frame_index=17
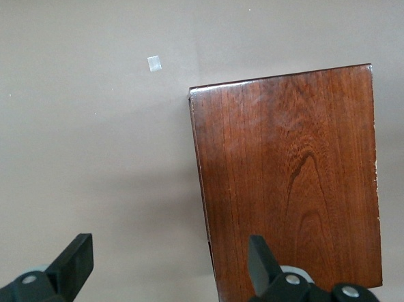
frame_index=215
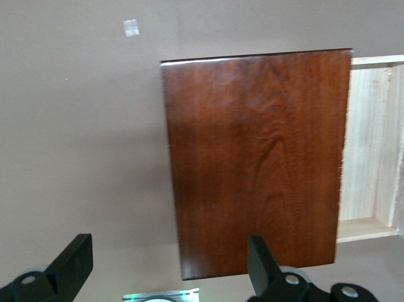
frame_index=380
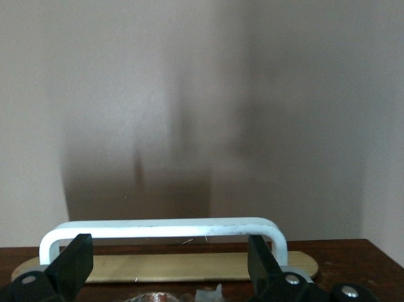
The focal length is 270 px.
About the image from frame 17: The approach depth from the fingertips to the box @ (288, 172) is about 216mm.
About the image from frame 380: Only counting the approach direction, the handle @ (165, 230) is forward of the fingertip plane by 12mm.
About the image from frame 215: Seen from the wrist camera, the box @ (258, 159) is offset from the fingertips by 111mm to the right.
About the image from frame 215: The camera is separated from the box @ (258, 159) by 379mm.
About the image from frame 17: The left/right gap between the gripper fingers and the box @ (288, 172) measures 154mm to the right.
